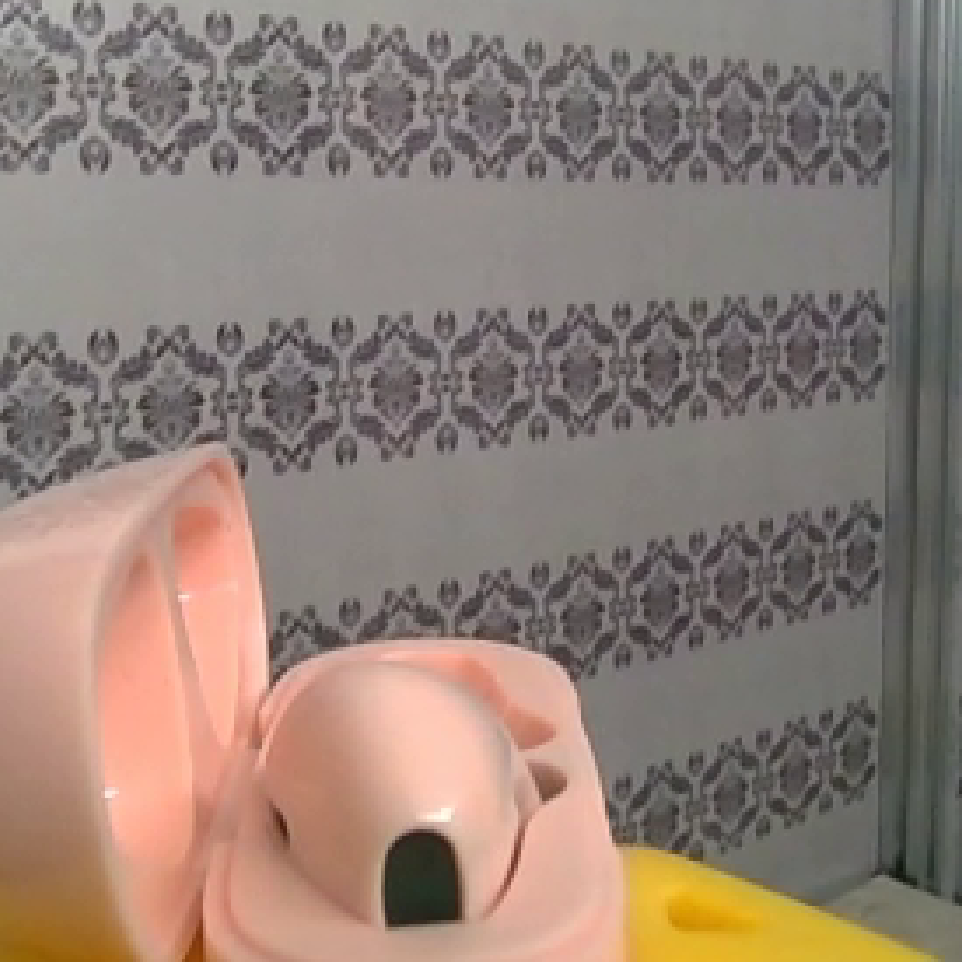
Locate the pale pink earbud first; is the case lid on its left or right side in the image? Left
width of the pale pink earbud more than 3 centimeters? Nope
